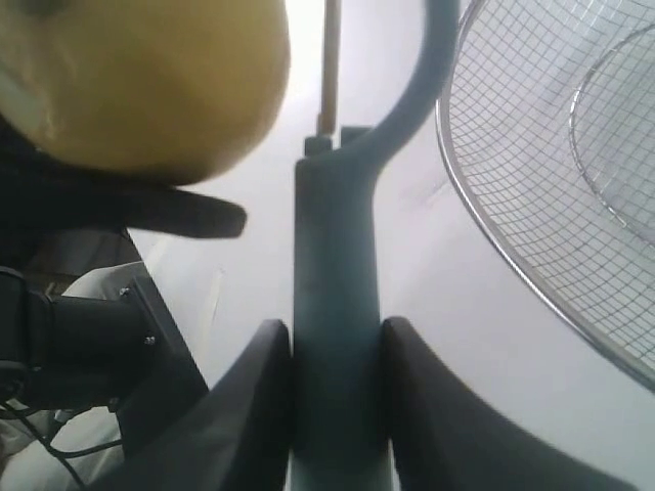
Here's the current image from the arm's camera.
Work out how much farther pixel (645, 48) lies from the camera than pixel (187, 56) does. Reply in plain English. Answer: 187 millimetres, approximately.
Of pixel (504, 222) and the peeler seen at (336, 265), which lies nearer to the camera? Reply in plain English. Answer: The peeler seen at (336, 265) is nearer.
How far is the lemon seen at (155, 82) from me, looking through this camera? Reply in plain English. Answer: Depth: 84 millimetres.
